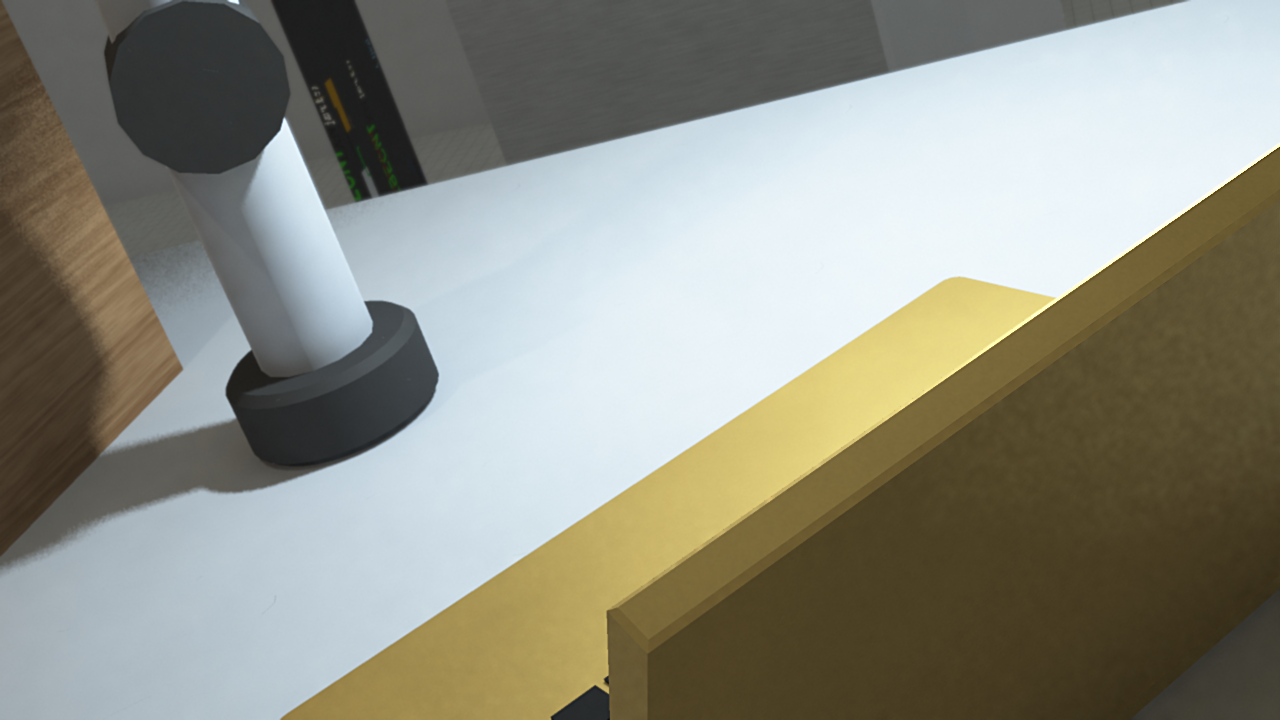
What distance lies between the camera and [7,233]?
2.408 feet

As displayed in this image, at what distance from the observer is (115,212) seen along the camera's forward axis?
4.11 m

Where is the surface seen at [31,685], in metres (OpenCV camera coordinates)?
(-0.219, 0.117, 0.600)

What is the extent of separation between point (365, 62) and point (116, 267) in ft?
6.50

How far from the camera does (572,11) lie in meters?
1.99

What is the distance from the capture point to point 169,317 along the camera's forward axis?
90.9 centimetres

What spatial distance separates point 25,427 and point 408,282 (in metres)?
0.20

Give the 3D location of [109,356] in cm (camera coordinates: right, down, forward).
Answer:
(-24.9, -0.2, 78.4)

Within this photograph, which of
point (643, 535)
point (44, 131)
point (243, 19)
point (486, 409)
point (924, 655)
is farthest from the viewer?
point (44, 131)

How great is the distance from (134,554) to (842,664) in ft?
1.56

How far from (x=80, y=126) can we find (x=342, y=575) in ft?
12.37

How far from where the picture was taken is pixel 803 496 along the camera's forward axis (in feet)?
0.71

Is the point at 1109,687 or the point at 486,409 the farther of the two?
the point at 486,409

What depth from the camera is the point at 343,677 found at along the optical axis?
1.700 feet

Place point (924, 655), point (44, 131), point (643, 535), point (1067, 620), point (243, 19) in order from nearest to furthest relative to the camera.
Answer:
point (924, 655), point (1067, 620), point (643, 535), point (243, 19), point (44, 131)

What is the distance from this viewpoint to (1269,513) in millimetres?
381

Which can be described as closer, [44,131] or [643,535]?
[643,535]

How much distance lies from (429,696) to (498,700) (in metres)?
0.03

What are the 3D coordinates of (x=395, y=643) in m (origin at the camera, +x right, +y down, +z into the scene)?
(-0.077, 0.089, 0.526)

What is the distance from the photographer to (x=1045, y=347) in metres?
0.23

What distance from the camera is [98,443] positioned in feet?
2.52

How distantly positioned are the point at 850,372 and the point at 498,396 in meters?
0.17
